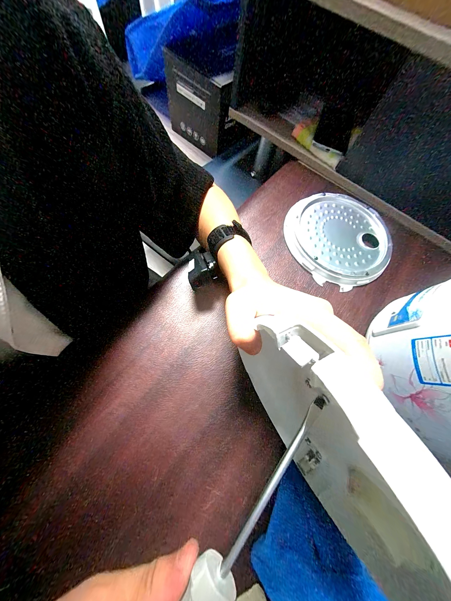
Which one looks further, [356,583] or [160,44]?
[160,44]

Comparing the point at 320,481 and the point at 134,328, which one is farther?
the point at 134,328

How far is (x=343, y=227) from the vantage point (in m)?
0.38

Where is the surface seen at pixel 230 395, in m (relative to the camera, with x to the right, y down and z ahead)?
(0.006, 0.128, 0.265)

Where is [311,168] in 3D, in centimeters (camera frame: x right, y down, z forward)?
(19.6, -30.2, 44.8)

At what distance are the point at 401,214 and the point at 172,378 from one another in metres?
0.55

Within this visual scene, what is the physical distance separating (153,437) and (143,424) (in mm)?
20

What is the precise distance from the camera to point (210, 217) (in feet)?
1.04

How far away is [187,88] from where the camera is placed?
0.50 metres

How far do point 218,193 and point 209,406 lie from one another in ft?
1.04

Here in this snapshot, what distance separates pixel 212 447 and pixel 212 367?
9.3cm

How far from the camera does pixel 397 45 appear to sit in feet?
0.93

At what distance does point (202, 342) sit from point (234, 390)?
7.9cm

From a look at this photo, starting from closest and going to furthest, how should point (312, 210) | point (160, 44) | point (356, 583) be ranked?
point (356, 583) → point (312, 210) → point (160, 44)

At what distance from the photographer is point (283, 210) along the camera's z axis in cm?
39.4

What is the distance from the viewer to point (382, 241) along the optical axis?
1.199 feet

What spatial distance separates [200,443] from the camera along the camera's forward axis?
0.796ft

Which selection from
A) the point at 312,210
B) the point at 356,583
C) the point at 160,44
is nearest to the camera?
the point at 356,583

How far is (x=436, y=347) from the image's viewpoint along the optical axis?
0.19 meters

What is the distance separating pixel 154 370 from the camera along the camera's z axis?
0.871 ft

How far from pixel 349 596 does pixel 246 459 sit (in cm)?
14.1

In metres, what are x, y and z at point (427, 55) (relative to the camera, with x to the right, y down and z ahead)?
(0.278, -0.337, 0.269)
